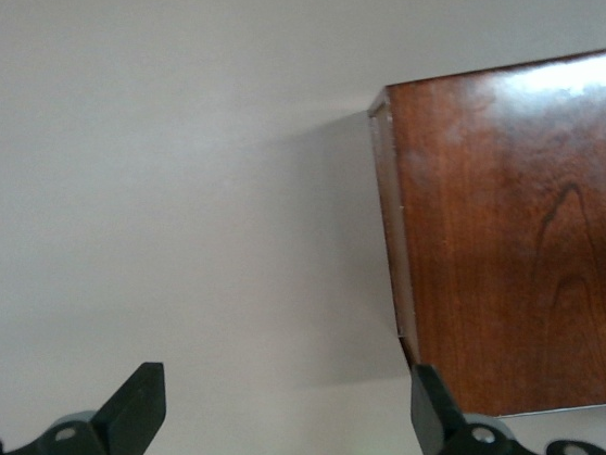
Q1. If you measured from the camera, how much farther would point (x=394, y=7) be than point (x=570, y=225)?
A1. Around 6.9 inches.

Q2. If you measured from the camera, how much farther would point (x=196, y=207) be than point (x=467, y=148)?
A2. Around 9.6 inches.

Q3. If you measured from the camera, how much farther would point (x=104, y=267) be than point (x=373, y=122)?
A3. Around 3.6 inches.

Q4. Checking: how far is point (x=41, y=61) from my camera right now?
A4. Around 24.0 inches.

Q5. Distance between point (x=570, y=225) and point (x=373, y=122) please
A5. Around 10.7 inches.

